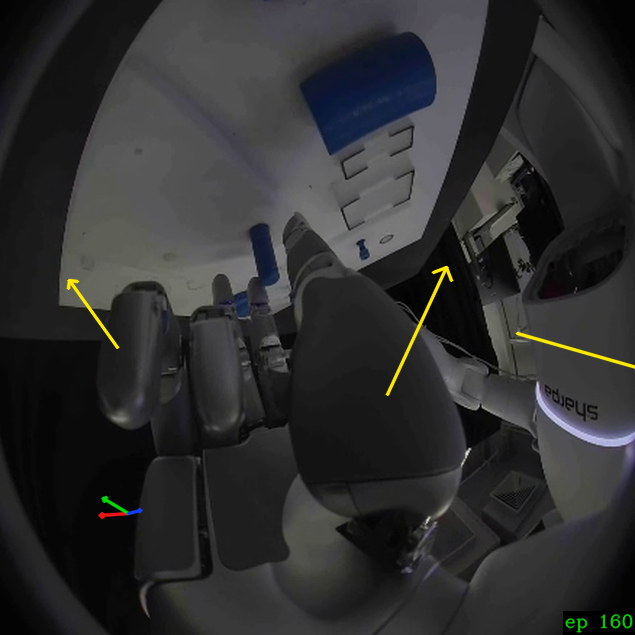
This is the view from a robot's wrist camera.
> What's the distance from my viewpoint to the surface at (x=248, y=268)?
20.0 centimeters.
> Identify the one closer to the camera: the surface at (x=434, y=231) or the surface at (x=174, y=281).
The surface at (x=174, y=281).
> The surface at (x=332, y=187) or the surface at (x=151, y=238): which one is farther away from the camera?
The surface at (x=332, y=187).
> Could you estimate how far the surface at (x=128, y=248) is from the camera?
8.9 centimeters.
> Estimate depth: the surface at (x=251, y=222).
13.4 centimeters.
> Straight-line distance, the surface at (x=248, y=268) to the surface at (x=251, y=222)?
7.3 centimeters.
